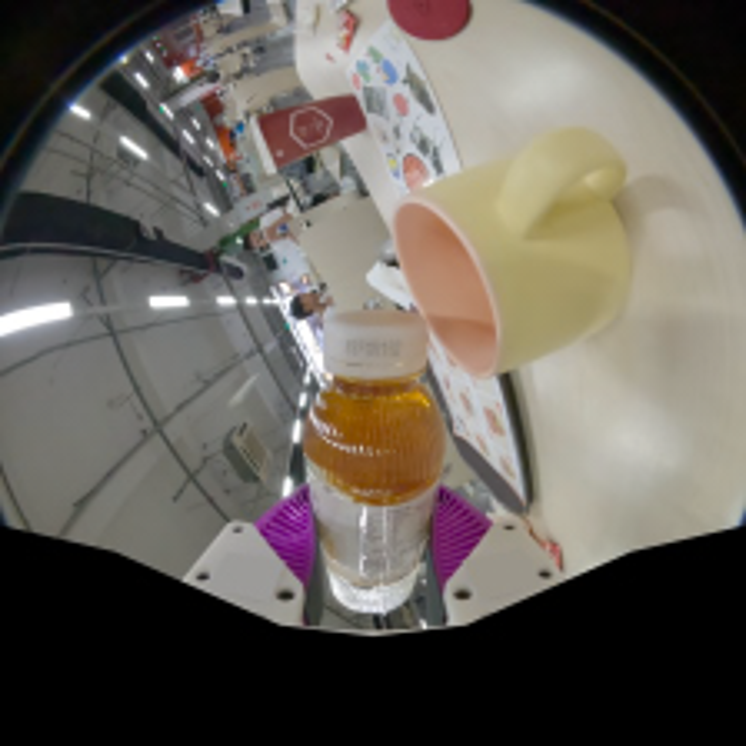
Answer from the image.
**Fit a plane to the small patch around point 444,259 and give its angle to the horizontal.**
70 degrees

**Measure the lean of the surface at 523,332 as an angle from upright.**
8 degrees

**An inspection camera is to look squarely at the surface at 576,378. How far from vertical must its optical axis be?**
0 degrees

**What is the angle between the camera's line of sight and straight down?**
88 degrees

